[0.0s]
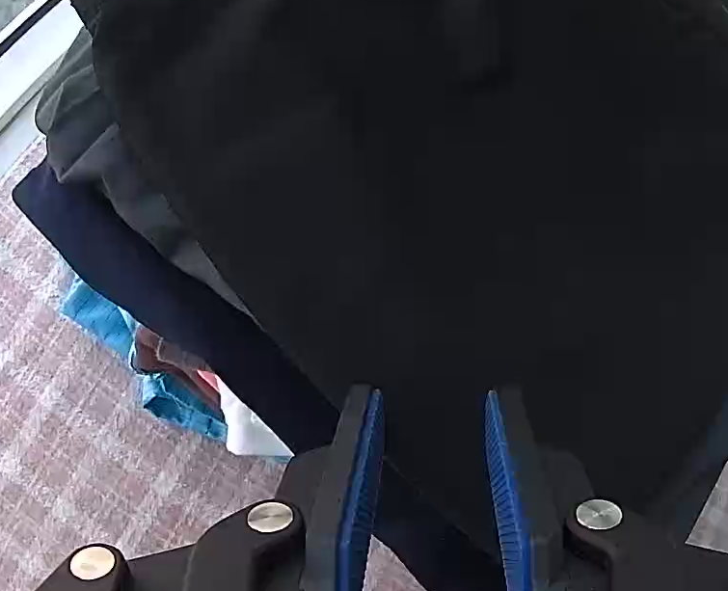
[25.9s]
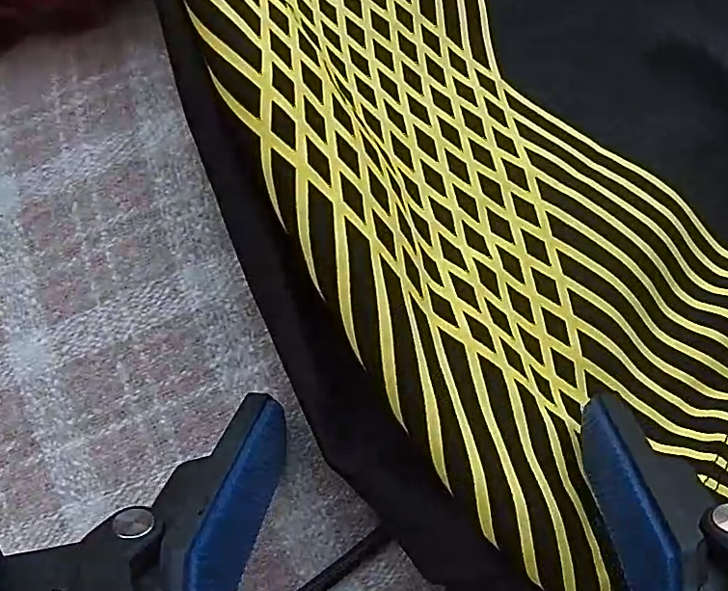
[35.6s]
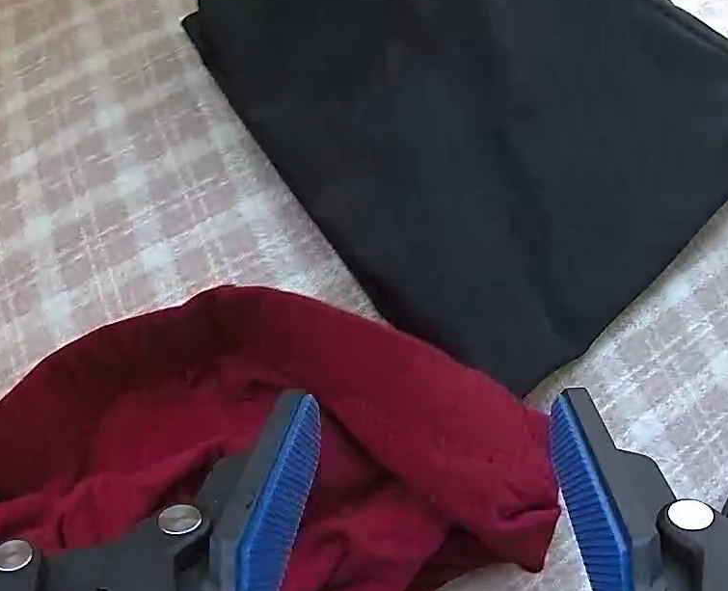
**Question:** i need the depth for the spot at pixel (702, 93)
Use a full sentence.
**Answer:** The camera depth at the spot at pixel (702, 93) is 231 mm.

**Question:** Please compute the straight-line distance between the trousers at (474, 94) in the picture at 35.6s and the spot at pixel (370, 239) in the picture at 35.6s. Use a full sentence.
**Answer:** The distance separating the trousers at (474, 94) in the picture at 35.6s and the spot at pixel (370, 239) in the picture at 35.6s is roughly 76 mm.

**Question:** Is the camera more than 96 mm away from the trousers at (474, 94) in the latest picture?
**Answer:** Yep

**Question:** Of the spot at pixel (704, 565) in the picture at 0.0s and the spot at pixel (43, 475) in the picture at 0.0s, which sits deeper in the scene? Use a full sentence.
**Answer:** Comparing the spot at pixel (704, 565) in the picture at 0.0s with the spot at pixel (43, 475) in the picture at 0.0s, the object at greater depth is the spot at pixel (43, 475) in the picture at 0.0s.

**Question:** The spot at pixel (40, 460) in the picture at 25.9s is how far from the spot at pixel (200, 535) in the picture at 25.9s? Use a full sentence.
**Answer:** Between the spot at pixel (200, 535) in the picture at 25.9s and the spot at pixel (40, 460) in the picture at 25.9s, the distance is 72 mm.

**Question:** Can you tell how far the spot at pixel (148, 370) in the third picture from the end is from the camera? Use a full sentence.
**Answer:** The spot at pixel (148, 370) in the third picture from the end has a depth from the camera of 243 mm.

